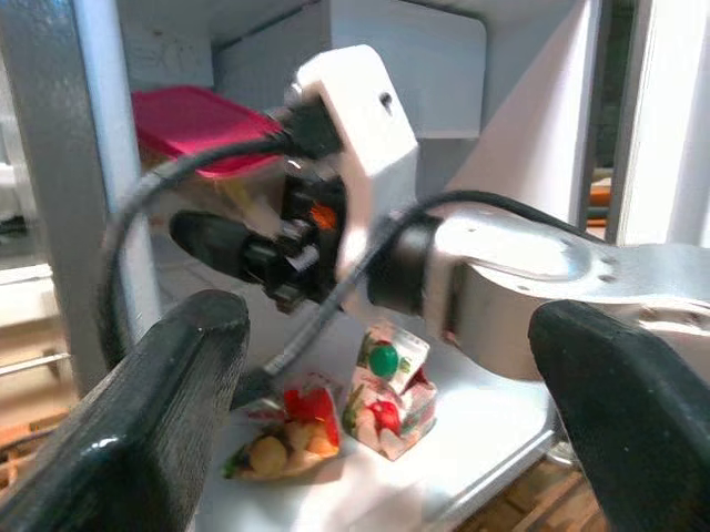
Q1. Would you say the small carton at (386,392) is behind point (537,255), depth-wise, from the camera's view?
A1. Yes.

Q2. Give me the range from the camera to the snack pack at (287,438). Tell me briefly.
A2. The snack pack at (287,438) sits about 14.0 inches away.

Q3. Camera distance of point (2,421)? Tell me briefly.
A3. 20.4 inches from the camera.

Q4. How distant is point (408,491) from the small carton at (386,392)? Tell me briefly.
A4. About 3.2 inches apart.

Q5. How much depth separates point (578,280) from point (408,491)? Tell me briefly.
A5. Depth difference is 8.2 inches.

